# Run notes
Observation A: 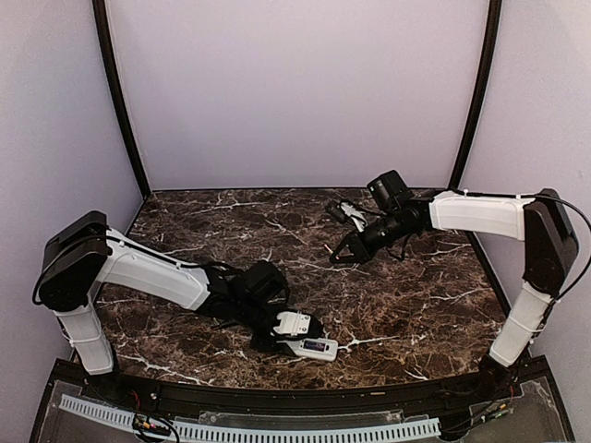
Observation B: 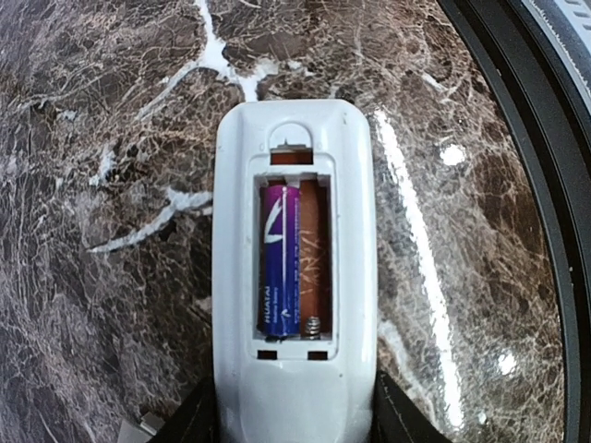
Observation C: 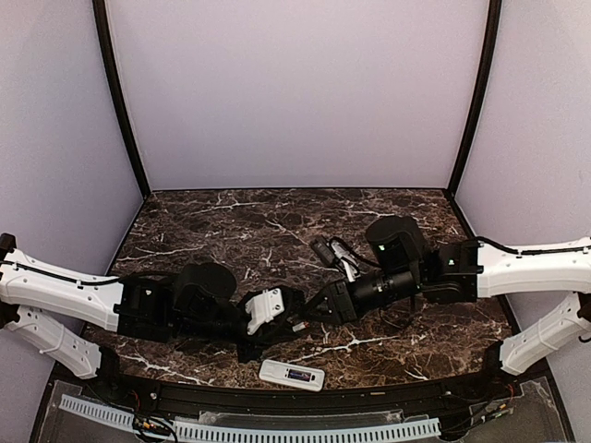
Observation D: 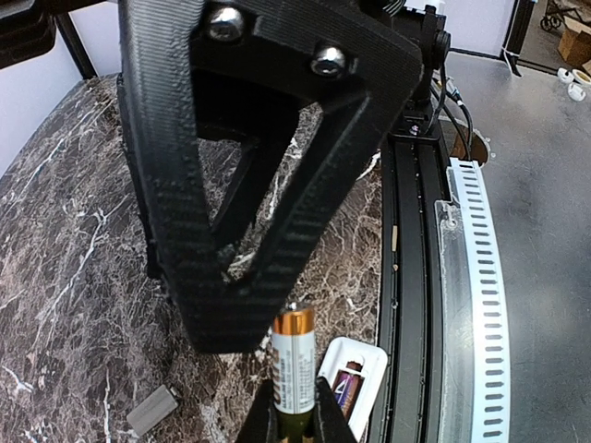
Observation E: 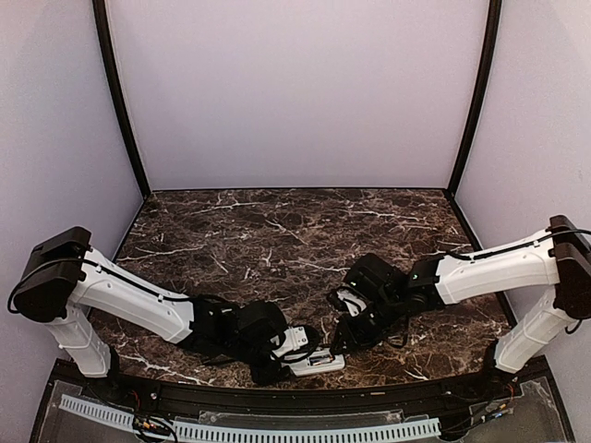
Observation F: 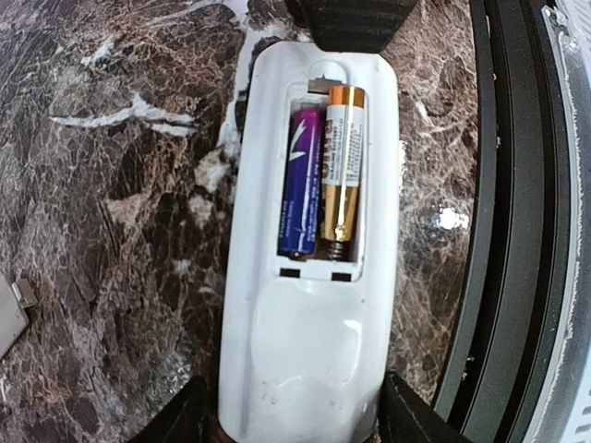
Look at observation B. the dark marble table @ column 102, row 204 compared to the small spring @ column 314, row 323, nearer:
The small spring
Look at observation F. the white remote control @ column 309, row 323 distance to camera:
8 cm
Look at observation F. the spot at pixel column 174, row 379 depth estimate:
10 cm
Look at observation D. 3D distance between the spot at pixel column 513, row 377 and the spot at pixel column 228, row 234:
27 cm
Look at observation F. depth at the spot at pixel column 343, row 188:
8 cm
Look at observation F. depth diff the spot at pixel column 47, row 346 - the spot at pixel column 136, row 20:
-2 cm
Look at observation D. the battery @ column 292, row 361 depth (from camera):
7 cm
